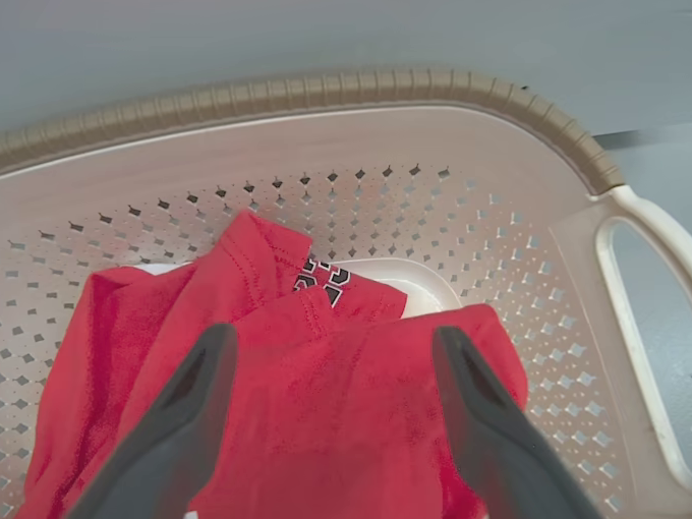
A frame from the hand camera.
**Give the depth of the spot at pixel (x=145, y=276) relative to the camera.**
Relative to the camera, the spot at pixel (x=145, y=276) sits at a depth of 22.5 centimeters.

**Between the spot at pixel (x=16, y=345) and the spot at pixel (x=622, y=206), what's closest to the camera?**
Out of the spot at pixel (x=16, y=345) and the spot at pixel (x=622, y=206), closest to the camera is the spot at pixel (x=622, y=206).

**How far are the spot at pixel (x=114, y=196) and the spot at pixel (x=16, y=345) from each other?**
The segment joining the spot at pixel (x=114, y=196) and the spot at pixel (x=16, y=345) has a length of 9.7 centimeters.

